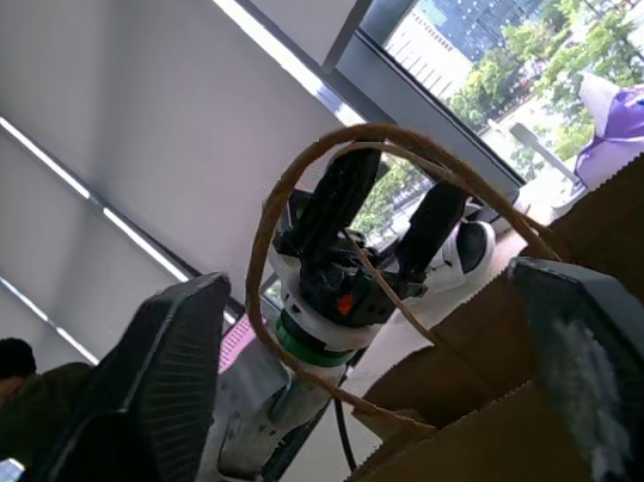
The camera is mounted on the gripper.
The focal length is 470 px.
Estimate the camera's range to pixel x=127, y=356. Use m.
0.069 m
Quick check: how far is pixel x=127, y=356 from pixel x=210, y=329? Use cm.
2.5 cm
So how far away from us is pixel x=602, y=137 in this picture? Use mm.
536 mm
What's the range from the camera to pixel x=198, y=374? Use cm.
8.5 cm
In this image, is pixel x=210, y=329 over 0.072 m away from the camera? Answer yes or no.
Yes
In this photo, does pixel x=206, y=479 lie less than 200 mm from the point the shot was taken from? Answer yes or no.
No
